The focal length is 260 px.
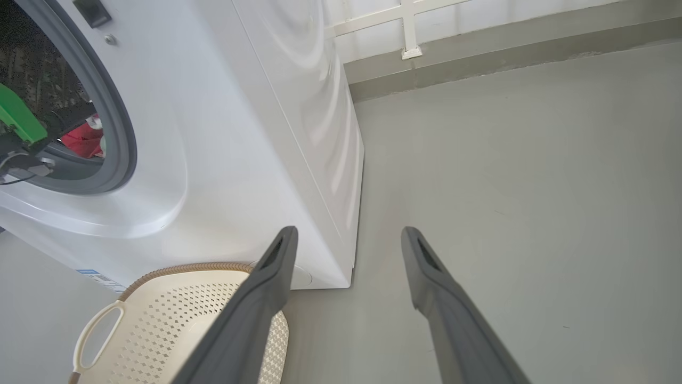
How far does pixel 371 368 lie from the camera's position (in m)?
0.39

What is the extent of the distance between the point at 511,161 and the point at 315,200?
1.646 feet

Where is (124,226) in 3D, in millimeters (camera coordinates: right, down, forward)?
(-339, 20, 406)

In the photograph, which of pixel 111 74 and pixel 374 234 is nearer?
pixel 111 74

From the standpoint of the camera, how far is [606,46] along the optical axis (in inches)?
30.32

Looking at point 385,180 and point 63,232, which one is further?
point 385,180

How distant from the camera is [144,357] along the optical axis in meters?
0.45

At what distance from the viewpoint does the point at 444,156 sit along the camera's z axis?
66.9 centimetres

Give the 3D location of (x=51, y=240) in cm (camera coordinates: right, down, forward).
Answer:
(-52.3, 4.8, 45.2)

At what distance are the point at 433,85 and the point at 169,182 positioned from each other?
93.5 cm

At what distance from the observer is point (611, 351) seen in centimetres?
32.1

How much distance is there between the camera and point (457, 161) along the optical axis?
0.64m

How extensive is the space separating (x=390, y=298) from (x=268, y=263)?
405 millimetres

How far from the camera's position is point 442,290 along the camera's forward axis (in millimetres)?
78

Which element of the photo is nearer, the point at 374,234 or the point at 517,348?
the point at 517,348

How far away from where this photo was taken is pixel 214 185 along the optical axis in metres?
0.30

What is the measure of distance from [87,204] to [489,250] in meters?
0.66

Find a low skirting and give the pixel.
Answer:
(479,58)
